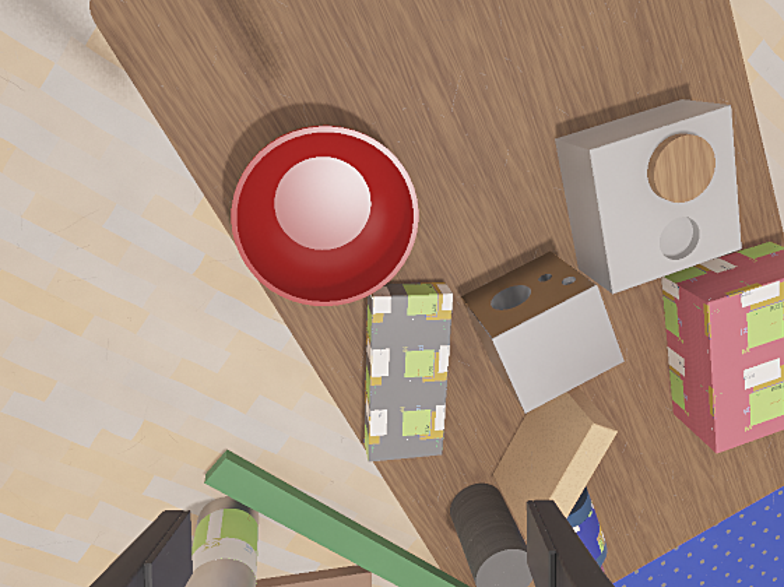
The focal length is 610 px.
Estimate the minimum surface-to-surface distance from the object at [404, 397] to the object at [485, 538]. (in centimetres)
6.5
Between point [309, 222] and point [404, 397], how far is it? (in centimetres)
15.6
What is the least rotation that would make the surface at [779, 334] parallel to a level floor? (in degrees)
0
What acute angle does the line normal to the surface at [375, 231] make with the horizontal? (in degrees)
48
